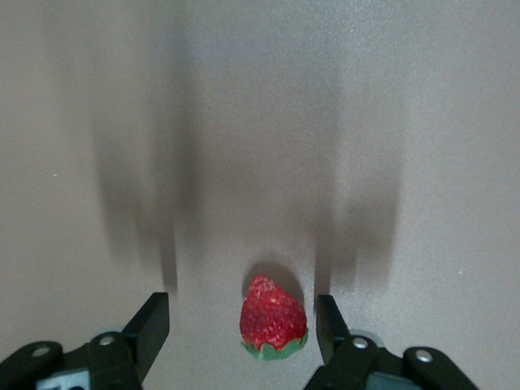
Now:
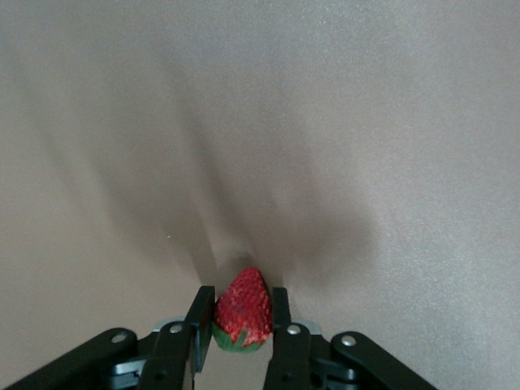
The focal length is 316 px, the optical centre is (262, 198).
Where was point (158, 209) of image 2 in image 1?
[51, 143]
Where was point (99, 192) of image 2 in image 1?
out of view
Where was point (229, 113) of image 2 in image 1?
[150, 73]
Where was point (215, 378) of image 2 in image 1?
[63, 326]
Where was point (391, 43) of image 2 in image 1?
[318, 67]
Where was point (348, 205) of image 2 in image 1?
[235, 202]
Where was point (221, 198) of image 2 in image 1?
[118, 155]
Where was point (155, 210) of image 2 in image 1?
[47, 144]
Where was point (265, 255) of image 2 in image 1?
[145, 224]
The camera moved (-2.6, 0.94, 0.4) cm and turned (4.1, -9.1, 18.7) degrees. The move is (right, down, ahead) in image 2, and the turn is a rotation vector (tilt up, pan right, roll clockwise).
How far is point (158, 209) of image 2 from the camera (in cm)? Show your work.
Same point in image 1: (51, 143)
Lens distortion: small
Corrected for the turn = (51, 143) rotated by (-4.1, 9.1, -18.7) degrees = (115, 226)
Shift in x = 115 − 158 = -43 px
Pixels from centre = 115 − 262 = -147 px
Depth = (focal length × move right − pixels from centre × move ahead) ÷ shift = (316 × (-2.6) − (-147) × 0.4) ÷ (-43) = (-821.6 − (-58.8)) ÷ (-43) = -762.8 ÷ (-43) = 17.7 cm
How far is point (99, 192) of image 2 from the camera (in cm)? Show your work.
Same point in image 1: out of view, so can't triangulate
Depth by eye ≈ 17.5 cm
